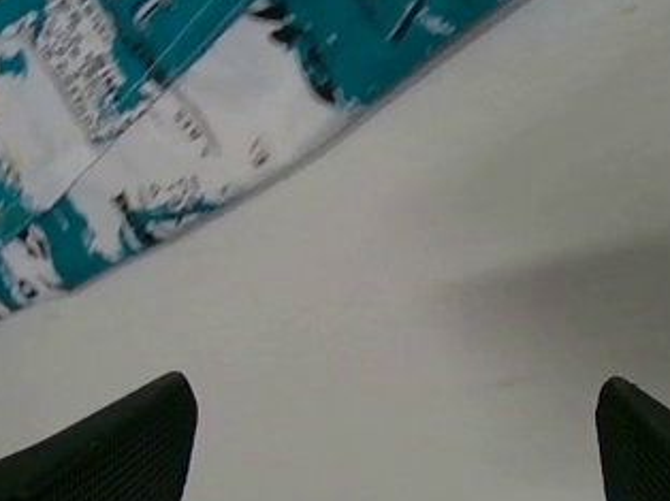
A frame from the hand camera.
At which pixel can you see the shorts, and how far away, in m? (Use 'not visible' if it's out of view.)
Answer:
(x=67, y=5), 0.234 meters
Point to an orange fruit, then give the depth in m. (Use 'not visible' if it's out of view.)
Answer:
not visible
